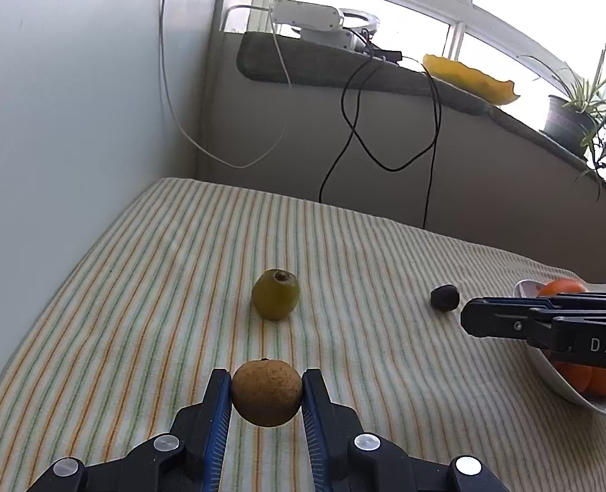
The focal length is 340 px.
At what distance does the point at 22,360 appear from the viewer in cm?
13.7

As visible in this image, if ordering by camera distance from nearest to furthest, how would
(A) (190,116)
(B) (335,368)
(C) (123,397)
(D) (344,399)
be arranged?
(C) (123,397) < (D) (344,399) < (B) (335,368) < (A) (190,116)

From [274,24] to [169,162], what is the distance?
332 mm

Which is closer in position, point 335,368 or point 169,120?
point 335,368

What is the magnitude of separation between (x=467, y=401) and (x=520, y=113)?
146.4 centimetres

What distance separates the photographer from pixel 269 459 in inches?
5.40

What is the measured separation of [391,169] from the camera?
0.562m

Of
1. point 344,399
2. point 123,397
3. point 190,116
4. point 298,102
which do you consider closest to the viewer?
point 123,397

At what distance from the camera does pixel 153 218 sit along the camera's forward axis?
0.290m

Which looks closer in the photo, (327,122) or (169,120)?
(169,120)

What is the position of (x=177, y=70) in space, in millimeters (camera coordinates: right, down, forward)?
(-146, -222, 353)

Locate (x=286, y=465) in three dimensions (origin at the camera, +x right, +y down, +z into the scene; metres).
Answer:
(-0.006, 0.105, 0.137)

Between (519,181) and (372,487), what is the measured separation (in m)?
0.690

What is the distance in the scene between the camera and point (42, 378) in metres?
0.134

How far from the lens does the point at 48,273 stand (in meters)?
0.180

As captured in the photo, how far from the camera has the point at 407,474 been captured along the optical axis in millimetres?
59

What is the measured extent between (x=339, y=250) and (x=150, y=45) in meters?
0.276

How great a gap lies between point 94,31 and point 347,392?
29.6cm

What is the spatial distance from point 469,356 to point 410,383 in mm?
71

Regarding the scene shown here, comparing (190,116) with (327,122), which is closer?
(190,116)

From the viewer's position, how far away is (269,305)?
21.6 cm

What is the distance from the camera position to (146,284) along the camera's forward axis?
0.723 ft

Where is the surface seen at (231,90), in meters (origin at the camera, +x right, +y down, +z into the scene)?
(-0.108, -0.256, 0.494)
